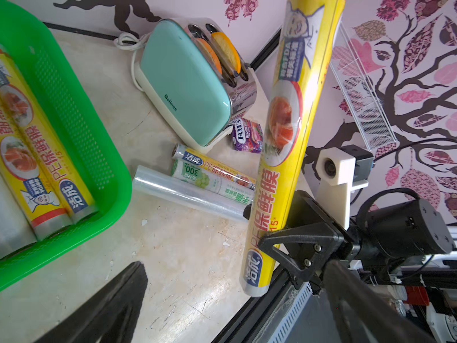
To end up at the toaster, should the yellow roll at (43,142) be nudged left or right?
Answer:
right
which way should the gripper go, right or left, to line up with the green basket at (98,168)?
Answer:
left
To put the toaster at the green basket at (98,168), which way in the frame must it move? Answer with up or down.
Answer:
down
Would the fingertips go beyond being level with the yellow roll if the gripper moved 12 in the way it points?
Answer:
yes
Would going 10 in forward take the gripper's fingertips beyond the toaster?
Answer:
no
